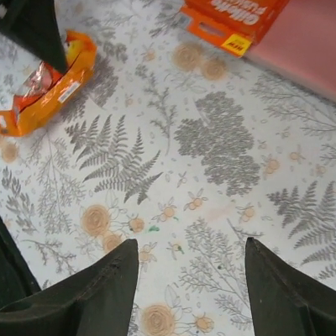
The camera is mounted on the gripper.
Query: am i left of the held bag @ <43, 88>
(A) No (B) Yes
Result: A
